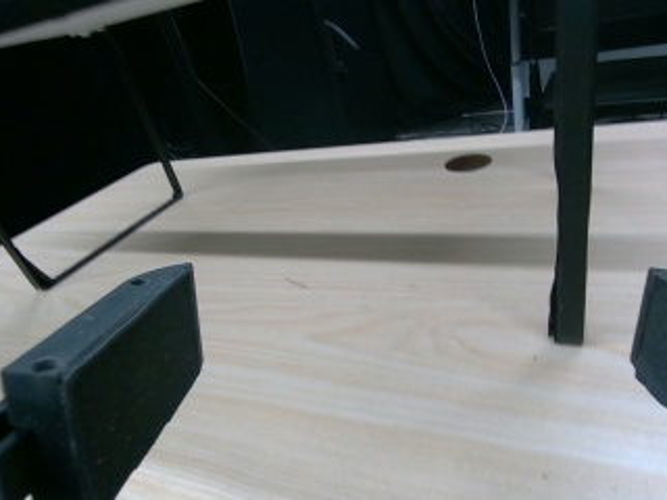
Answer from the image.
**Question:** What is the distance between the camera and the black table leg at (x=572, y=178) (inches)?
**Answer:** 7.0 inches.

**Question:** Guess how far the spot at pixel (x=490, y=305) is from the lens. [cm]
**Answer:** 27.1 centimeters.

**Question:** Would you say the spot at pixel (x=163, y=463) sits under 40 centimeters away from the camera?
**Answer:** Yes.

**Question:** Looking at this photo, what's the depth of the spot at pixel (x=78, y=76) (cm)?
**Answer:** 142.2 centimeters.

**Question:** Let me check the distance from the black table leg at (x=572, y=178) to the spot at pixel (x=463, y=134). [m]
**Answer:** 2.276 meters.

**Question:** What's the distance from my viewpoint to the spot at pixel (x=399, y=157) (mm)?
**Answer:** 529 millimeters.

